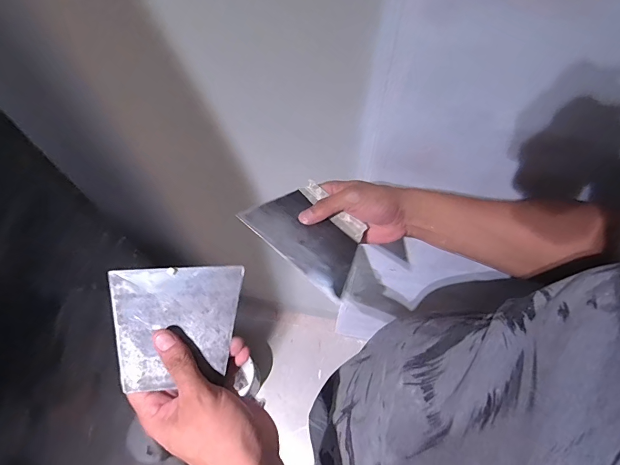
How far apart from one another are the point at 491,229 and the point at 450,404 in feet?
0.685

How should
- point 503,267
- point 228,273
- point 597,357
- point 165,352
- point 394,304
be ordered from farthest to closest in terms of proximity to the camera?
point 394,304 → point 503,267 → point 228,273 → point 165,352 → point 597,357

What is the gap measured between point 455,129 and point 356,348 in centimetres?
112.5

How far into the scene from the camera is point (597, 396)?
19.6cm

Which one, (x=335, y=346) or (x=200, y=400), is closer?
(x=200, y=400)

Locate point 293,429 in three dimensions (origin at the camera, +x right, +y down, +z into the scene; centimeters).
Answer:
(-5.9, 69.1, 130.5)

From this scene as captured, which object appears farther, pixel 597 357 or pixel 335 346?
pixel 335 346

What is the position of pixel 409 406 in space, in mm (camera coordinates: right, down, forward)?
(82, 144, 306)

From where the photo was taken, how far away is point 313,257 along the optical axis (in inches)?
16.14

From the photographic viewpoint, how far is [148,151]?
74.9 cm

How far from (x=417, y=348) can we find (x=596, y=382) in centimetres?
16.6

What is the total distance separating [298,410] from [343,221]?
1.117m

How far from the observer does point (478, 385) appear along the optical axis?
27.5cm

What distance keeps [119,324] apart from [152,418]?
0.080m

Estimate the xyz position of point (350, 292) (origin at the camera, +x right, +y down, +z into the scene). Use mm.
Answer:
(114, 167, 1036)

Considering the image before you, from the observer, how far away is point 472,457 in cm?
22.6

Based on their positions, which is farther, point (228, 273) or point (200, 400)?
point (228, 273)

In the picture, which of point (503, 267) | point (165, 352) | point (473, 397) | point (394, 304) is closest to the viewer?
point (473, 397)

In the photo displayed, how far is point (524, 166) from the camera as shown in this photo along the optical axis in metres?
0.467

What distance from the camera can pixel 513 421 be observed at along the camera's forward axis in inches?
8.70

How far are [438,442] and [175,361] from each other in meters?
0.206

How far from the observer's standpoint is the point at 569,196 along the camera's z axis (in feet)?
1.651

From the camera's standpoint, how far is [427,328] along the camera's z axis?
0.384 m
